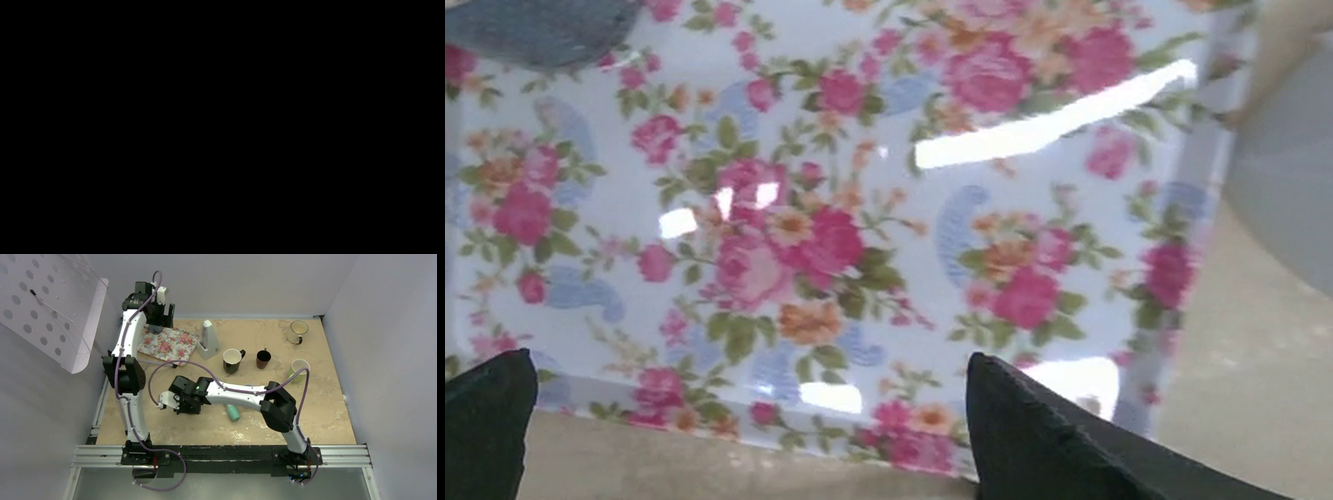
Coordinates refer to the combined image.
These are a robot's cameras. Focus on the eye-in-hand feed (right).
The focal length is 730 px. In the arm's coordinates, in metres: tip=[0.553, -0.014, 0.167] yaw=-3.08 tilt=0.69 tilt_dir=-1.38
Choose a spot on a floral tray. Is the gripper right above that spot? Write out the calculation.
Floral tray: at (822, 208)
Where the gripper would land: (802, 250)
Gap right in the image ≈ 0.007 m
Gap up in the image ≈ 0.017 m
Image right, in the arm's axes = (cos(yaw), sin(yaw)) = (cos(-3.08), sin(-3.08)) = (-0.998, -0.062)
Image up, in the arm's axes = (-sin(yaw), cos(yaw)) = (0.062, -0.998)
Move = gap right × image right + gap up × image up = 0.007 × (-0.998, -0.062) + 0.017 × (0.062, -0.998) = (-0.006, -0.017) m
Target = tip + move = (0.553, -0.014) + (-0.006, -0.017) = (0.547, -0.031) m
Length of the move = √((-0.006)² + (-0.017)²) = 0.018 m
Lined up (within 0.02 m)? 0.018 < 0.02, so yes
